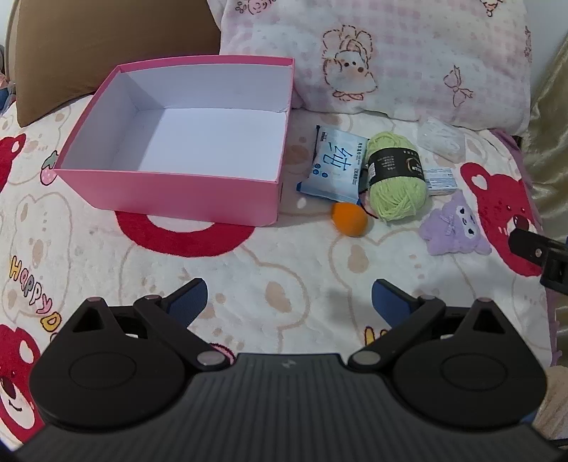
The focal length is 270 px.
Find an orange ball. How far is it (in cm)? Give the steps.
Position in the image: (350, 219)
Endpoints: (331, 215), (368, 223)
Apparent size = √((368 − 331)² + (223 − 215)²) = 38 px
Real size ≈ 4.9 cm
Depth = focal length × real size / apparent size = 270 × 4.9 / 38 = 34.8 cm
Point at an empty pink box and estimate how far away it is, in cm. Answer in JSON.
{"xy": [170, 192], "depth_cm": 26.1}
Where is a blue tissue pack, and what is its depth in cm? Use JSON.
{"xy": [334, 164], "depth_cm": 35.3}
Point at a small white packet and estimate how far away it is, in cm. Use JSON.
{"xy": [440, 180], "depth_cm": 35.5}
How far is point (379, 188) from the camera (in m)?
0.312
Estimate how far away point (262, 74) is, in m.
0.336
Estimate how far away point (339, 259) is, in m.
0.318
